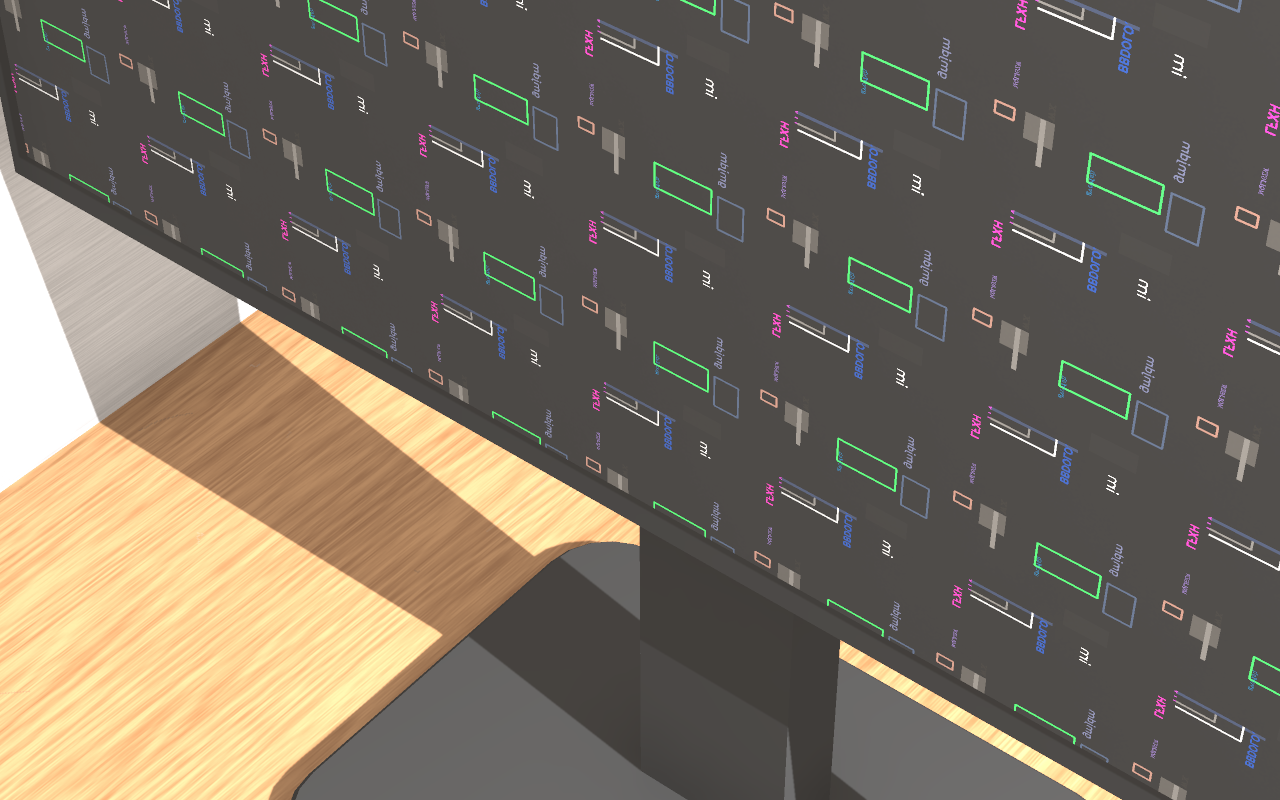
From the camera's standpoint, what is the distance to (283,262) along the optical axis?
2.654 ft

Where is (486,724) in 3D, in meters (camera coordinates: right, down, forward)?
(-0.049, 0.104, 0.871)

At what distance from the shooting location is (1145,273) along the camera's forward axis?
587 millimetres

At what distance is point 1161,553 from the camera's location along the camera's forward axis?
0.632 m

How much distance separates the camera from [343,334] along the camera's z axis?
810 mm

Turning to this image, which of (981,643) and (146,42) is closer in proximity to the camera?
(981,643)

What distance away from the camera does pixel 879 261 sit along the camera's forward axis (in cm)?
63.9

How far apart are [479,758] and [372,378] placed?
197 millimetres

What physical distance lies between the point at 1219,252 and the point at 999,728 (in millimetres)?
184

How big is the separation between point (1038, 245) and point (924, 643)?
0.476 ft

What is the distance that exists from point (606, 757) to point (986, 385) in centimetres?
26.7

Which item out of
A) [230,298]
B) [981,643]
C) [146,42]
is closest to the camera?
[981,643]

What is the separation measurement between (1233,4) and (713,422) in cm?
22.3

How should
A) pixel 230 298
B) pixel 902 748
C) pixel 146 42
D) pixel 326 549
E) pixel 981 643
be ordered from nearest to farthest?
pixel 981 643
pixel 146 42
pixel 902 748
pixel 326 549
pixel 230 298

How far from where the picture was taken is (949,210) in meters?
0.615

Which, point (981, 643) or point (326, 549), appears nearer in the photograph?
point (981, 643)

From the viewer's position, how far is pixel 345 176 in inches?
30.05

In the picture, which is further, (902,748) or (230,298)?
(230,298)

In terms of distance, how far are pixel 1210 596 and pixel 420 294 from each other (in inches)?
9.94

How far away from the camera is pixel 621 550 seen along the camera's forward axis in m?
0.928

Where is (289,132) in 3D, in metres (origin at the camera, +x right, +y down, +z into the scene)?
(-0.099, -0.076, 0.769)

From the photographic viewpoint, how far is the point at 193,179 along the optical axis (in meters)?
0.816

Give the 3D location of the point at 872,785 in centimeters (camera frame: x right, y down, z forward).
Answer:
(7.3, 12.1, 85.2)
